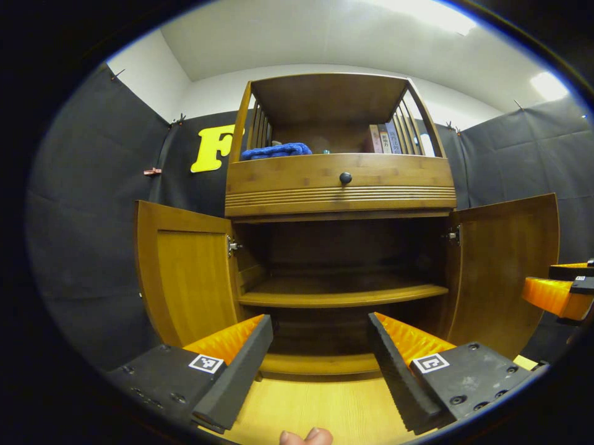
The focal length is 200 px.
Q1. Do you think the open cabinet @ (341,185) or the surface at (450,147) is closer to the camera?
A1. the open cabinet @ (341,185)

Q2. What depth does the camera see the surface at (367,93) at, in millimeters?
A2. about 589 millimeters

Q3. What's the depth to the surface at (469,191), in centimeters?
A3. about 92.1 centimeters

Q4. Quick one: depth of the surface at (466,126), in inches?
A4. about 36.6 inches

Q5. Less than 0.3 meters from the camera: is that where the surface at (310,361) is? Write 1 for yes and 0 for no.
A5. 0

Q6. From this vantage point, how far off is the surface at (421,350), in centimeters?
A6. about 7.0 centimeters

